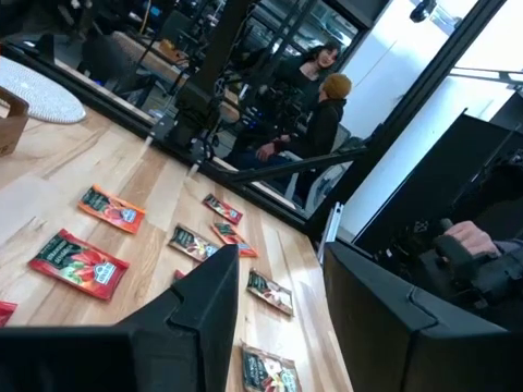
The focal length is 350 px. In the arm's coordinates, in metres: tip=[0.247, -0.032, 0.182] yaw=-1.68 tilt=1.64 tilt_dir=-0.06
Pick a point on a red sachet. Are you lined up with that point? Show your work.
Red sachet: pixel (69, 259)
Where the gripper would land, going straight down: below the picture
Offset right in the picture ≈ -0.097 m
Offset up in the picture ≈ 0.200 m
Picture right, in the arm's axes = (cos(yaw), sin(yaw)) = (cos(-1.68), sin(-1.68)) = (-0.109, -0.994)
Picture up, in the arm's axes = (-sin(yaw), cos(yaw)) = (0.994, -0.109)
Move = offset right × picture right + offset up × picture up = -0.097 × (-0.109, -0.994) + 0.200 × (0.994, -0.109) = (0.209, 0.075) m
New position = tip + move = (0.247, -0.032) + (0.209, 0.075) = (0.456, 0.043) m
Length of the move = √(0.209² + 0.075²) = 0.222 m
Lined up (within 0.02 m)? 0.222 ≥ 0.02, so no
